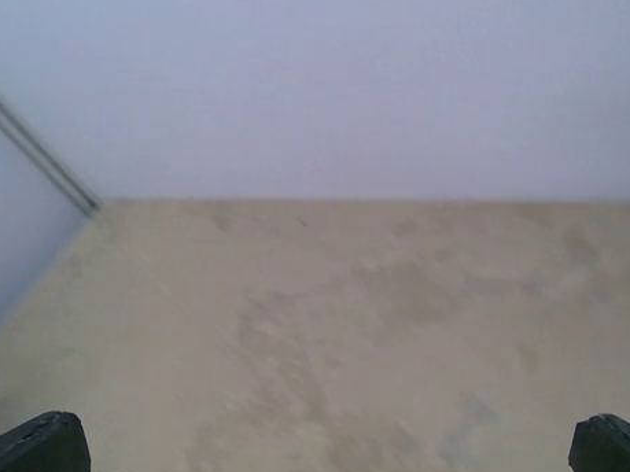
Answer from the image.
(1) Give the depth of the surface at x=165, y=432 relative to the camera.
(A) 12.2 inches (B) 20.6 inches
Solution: B
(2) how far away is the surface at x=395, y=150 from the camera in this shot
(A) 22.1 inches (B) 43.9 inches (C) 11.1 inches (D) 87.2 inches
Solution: A
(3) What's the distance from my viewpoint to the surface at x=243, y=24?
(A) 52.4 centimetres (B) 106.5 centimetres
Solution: A
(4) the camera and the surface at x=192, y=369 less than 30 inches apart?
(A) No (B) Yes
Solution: B
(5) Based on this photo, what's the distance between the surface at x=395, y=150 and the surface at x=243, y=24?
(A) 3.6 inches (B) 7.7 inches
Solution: B
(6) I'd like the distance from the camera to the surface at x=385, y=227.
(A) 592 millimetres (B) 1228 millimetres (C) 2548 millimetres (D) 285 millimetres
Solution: A
